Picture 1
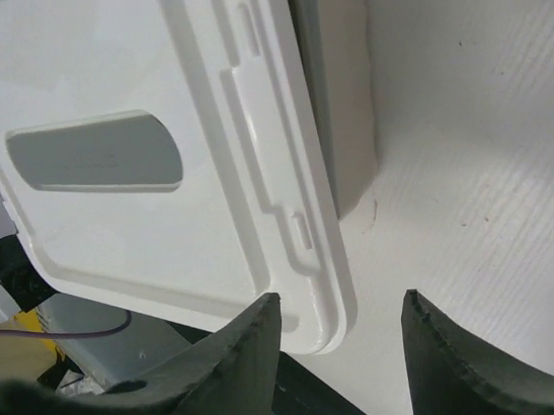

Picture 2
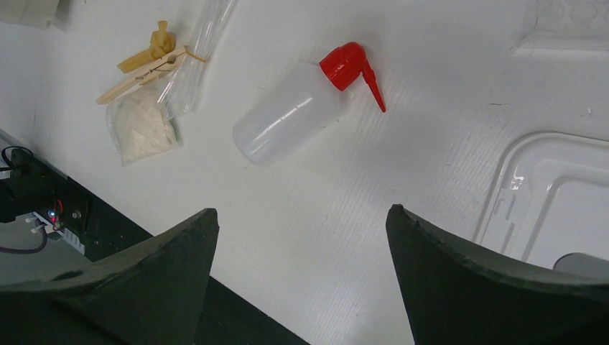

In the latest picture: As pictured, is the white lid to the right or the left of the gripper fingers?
Right
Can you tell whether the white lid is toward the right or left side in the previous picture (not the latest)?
Left
